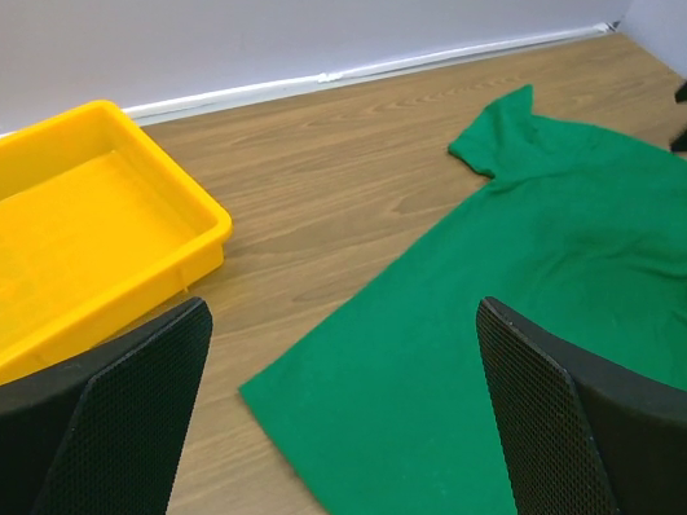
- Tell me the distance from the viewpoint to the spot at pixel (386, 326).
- 468 mm.
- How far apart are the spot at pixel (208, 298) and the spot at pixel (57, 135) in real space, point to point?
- 248 mm.
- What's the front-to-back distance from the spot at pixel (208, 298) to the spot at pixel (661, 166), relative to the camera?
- 139 mm.
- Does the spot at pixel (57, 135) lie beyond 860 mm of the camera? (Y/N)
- N.
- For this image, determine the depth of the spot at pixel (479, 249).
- 528 mm.
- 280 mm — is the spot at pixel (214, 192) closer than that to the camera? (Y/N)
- N.
